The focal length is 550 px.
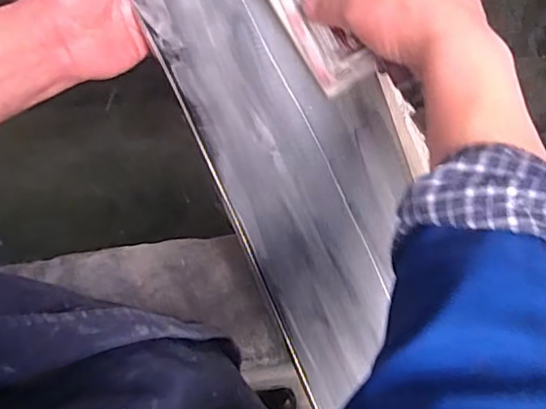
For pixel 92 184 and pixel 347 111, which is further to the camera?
pixel 92 184

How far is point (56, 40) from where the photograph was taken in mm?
420

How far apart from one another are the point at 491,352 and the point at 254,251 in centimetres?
29.8

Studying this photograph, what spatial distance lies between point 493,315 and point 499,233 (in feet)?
0.12

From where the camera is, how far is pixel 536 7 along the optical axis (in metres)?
0.64

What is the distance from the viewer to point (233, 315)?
55.2 centimetres

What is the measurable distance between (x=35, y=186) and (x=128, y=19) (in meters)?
0.28

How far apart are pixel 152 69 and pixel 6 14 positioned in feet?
0.95

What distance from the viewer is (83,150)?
0.69 metres

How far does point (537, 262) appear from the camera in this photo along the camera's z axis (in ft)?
0.67

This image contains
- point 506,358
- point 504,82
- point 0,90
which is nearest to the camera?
point 506,358

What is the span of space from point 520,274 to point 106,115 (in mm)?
587

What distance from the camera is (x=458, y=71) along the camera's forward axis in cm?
27.7

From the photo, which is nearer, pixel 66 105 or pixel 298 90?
pixel 298 90

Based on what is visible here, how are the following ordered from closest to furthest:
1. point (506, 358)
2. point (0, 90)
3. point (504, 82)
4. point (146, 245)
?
point (506, 358) → point (504, 82) → point (0, 90) → point (146, 245)

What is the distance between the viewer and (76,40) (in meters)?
0.42

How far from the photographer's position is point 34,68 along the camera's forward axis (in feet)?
1.38

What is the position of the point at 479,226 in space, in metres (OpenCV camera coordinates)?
(0.086, 0.009, 0.220)

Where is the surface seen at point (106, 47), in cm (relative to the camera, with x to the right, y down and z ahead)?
(-11.9, -11.6, 44.3)

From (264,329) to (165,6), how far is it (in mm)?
295

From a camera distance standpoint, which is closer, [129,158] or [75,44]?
[75,44]

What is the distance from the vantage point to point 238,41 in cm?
44.4

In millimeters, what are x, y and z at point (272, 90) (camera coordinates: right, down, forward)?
(2, -89, 441)
